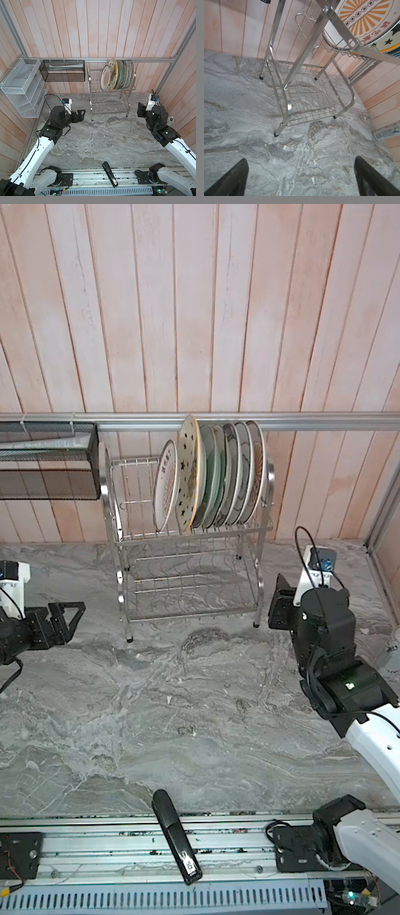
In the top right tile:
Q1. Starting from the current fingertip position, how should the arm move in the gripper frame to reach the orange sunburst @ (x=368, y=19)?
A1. 142 mm to the right, 125 mm up and 210 mm forward

